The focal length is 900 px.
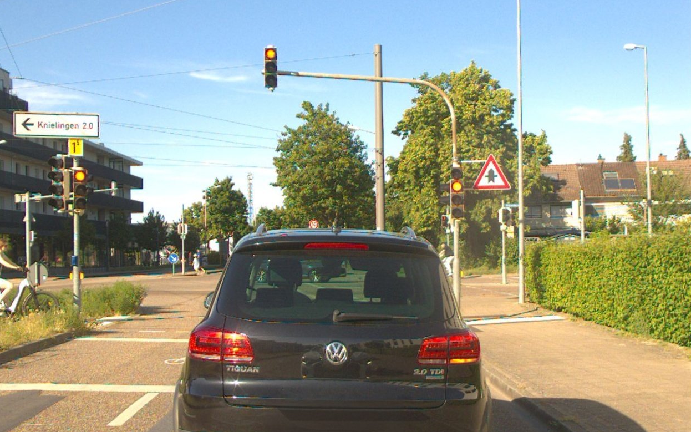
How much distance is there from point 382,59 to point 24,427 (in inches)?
1803

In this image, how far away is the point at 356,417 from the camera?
15.0ft

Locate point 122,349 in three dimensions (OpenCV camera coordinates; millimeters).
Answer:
(-3486, 1990, 13960)

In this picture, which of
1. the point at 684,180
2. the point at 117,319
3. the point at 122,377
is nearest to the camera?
the point at 122,377

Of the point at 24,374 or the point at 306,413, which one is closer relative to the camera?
the point at 306,413

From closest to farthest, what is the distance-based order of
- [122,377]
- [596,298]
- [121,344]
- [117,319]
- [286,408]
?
[286,408] < [122,377] < [121,344] < [596,298] < [117,319]

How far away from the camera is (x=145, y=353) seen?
44.6 ft

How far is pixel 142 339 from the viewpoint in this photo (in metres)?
15.8

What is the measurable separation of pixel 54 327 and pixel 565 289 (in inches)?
424

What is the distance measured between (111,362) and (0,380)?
2010mm

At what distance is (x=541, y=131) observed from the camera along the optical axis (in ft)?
169

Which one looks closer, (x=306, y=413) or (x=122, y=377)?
(x=306, y=413)

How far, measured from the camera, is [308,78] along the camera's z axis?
19919 millimetres

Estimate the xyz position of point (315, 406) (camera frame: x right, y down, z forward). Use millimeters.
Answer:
(-158, 955, 4692)

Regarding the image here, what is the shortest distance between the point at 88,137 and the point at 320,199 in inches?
1975

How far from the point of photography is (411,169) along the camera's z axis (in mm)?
48684

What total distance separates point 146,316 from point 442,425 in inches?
683

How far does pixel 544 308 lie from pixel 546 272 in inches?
35.9

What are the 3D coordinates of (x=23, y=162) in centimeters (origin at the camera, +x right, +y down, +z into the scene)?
(-2829, -451, 7902)

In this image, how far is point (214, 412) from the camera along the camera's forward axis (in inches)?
184

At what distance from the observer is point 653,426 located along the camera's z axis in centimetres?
735

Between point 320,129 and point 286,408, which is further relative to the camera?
point 320,129

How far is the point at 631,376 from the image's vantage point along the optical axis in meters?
10.2
